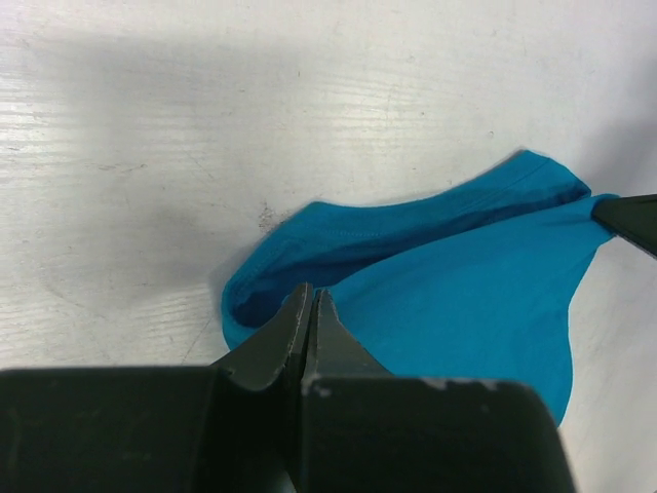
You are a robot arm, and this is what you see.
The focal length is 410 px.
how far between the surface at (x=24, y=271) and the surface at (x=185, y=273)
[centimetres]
Just about 5.7 centimetres.
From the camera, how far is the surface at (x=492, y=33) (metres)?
The surface at (x=492, y=33) sits about 0.215 metres away.
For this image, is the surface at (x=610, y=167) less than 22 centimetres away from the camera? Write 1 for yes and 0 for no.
0
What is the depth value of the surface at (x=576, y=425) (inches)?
The surface at (x=576, y=425) sits about 15.6 inches away.
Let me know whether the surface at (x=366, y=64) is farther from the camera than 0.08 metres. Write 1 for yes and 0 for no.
1
